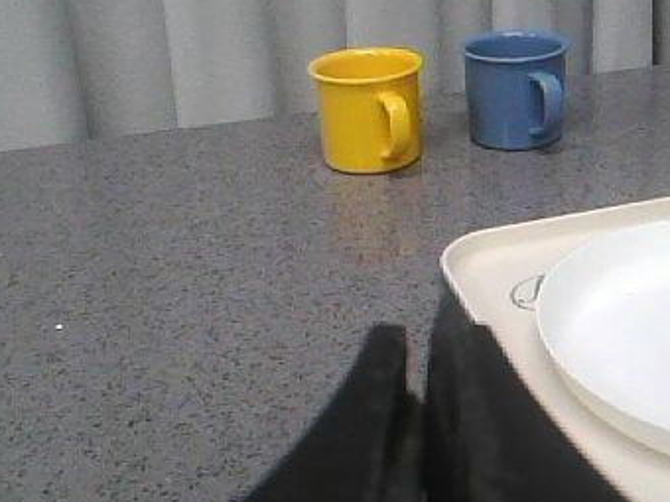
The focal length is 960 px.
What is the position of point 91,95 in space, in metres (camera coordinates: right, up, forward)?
(-0.185, 0.120, 0.758)

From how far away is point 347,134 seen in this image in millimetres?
634

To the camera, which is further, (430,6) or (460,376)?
(430,6)

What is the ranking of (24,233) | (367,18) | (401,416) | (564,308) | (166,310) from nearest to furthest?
(401,416) → (564,308) → (166,310) → (24,233) → (367,18)

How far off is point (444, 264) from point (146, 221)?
208 millimetres

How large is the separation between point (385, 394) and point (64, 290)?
45.7 cm

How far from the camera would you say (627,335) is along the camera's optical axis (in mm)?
428

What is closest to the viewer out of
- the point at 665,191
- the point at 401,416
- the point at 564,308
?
the point at 401,416

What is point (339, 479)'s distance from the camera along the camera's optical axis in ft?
0.268

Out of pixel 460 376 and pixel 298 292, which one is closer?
pixel 460 376

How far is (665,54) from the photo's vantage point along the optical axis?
0.819 m

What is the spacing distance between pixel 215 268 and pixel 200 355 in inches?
3.49

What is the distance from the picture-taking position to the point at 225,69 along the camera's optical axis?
75.2cm

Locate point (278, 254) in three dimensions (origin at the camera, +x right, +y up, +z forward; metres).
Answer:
(-0.031, -0.002, 0.546)

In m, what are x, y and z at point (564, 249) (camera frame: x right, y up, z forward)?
(0.122, 0.001, 0.509)

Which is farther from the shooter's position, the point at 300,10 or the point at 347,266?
the point at 300,10

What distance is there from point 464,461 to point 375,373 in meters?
0.021

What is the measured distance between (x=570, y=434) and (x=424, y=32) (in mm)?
470

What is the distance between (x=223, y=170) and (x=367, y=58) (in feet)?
0.413

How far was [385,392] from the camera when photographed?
0.100 meters

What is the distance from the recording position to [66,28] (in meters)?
0.727

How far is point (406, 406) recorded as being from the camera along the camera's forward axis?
0.344ft

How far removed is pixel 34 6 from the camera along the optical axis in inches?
27.82
